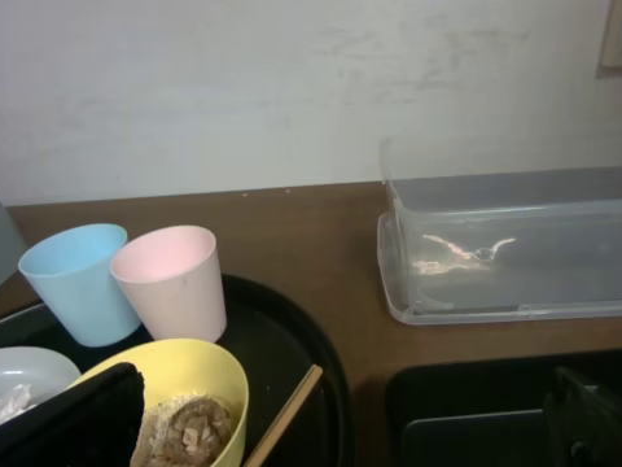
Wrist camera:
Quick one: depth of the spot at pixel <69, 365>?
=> 32.5 centimeters
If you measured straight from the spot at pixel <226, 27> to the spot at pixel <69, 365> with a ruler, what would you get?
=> 42.8 centimeters
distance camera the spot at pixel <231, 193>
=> 63.7 centimeters
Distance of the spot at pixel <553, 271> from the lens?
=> 32.5 centimeters
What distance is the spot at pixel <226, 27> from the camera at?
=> 54.3 centimeters
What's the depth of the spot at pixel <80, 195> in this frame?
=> 67.5 centimeters
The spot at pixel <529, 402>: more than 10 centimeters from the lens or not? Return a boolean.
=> true
